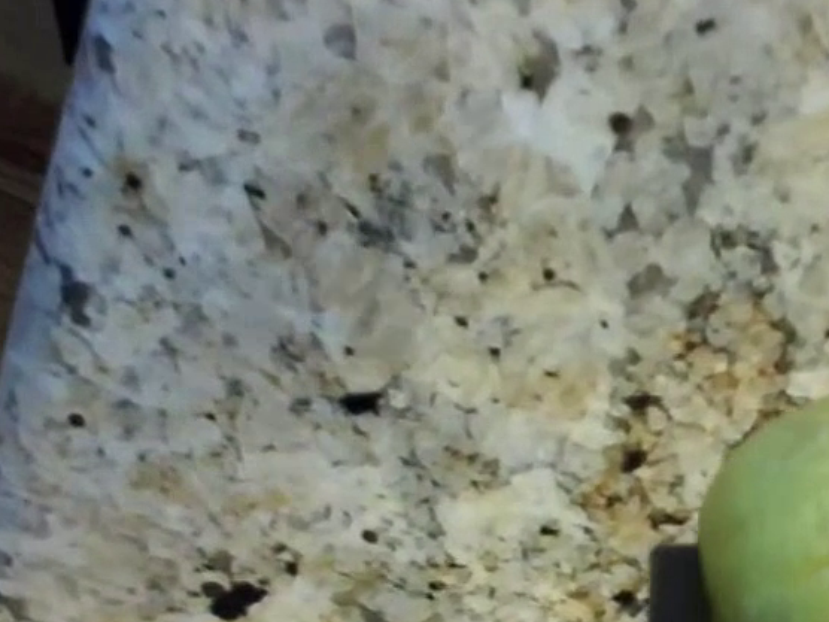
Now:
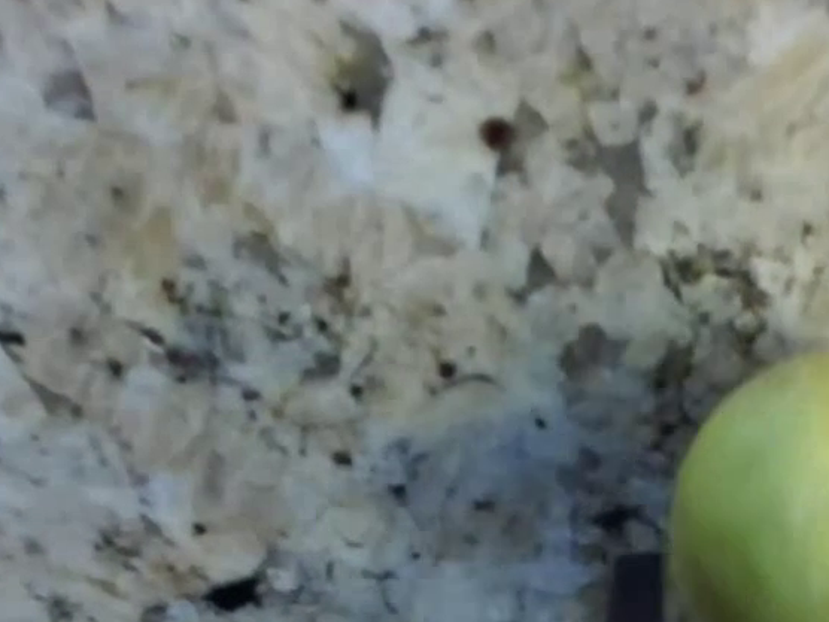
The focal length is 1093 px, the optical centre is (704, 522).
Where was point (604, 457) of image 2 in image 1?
[643, 357]
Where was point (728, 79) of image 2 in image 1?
[781, 119]
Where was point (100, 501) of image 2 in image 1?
[285, 317]
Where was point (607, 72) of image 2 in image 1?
[702, 98]
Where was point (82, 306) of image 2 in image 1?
[311, 180]
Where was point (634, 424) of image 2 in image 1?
[669, 338]
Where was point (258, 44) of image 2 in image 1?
[476, 33]
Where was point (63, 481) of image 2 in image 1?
[264, 298]
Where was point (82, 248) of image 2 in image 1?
[321, 142]
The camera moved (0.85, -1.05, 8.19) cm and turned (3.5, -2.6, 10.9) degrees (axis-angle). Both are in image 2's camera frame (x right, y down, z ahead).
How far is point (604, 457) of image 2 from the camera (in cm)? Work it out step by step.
In image 1: (643, 357)
Lens distortion: small
Corrected for the turn = (643, 357) rotated by (-3.5, 2.6, -10.9) degrees = (669, 434)
Shift in x = 669 - 604 = 65 px
Pixels from centre = 669 - 704 = -35 px
Depth = (focal length · move right - pixels from centre · move ahead) / shift = (1093 · 0.85 - (-35) · 8.19) / 65 = (929.05 - (-286.65)) / 65 = 1215.7 / 65 = 18.7 cm
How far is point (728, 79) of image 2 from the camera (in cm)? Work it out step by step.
In image 1: (781, 119)
Lens distortion: small
Corrected for the turn = (781, 119) rotated by (-3.5, 2.6, -10.9) degrees = (759, 180)
Shift in y = 180 - 79 = 101 px
Pixels from centre = 180 - 522 = -342 px
Depth = (focal length · move down - pixels from centre · move ahead) / shift = (1093 · (-1.05) - (-342) · 8.19) / 101 = (-1147.65 - (-2800.98)) / 101 = 1653.33 / 101 = 16.4 cm
